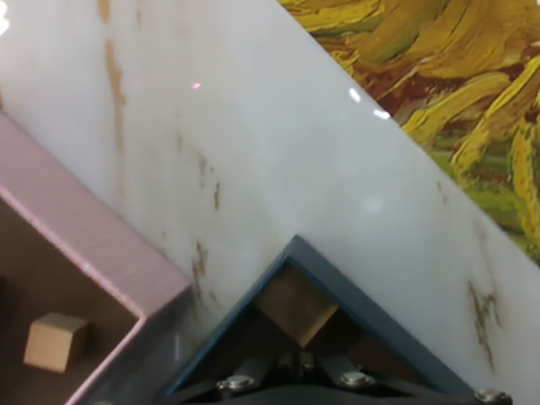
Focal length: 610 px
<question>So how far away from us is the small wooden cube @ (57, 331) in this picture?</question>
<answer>10.9 inches</answer>
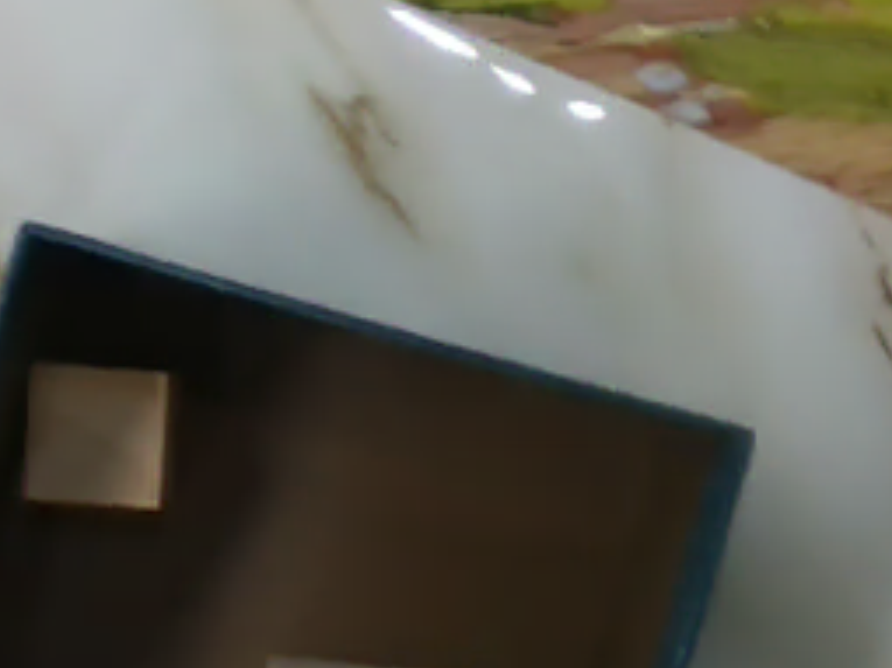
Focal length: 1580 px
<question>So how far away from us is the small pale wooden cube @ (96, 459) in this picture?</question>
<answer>13.5 inches</answer>
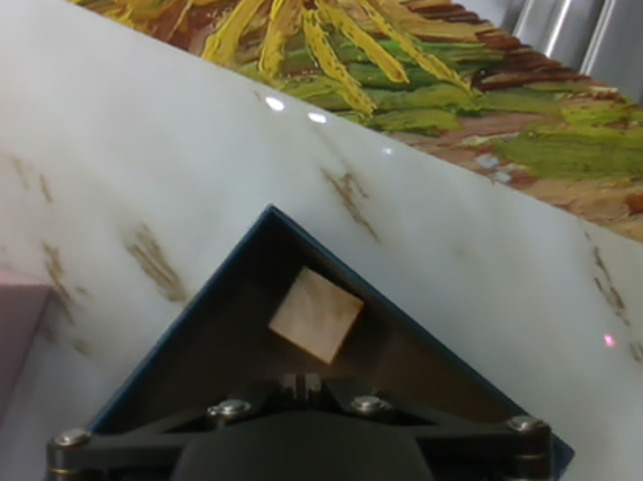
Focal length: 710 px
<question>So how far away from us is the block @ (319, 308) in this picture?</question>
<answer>11.9 inches</answer>
